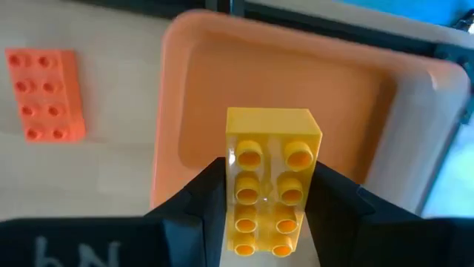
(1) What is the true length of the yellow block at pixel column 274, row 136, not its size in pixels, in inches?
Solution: About 2.4 inches, I think.
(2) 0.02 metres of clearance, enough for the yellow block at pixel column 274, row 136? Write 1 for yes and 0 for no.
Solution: 0
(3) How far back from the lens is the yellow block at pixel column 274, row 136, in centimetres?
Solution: Estimated at 8.1 centimetres.
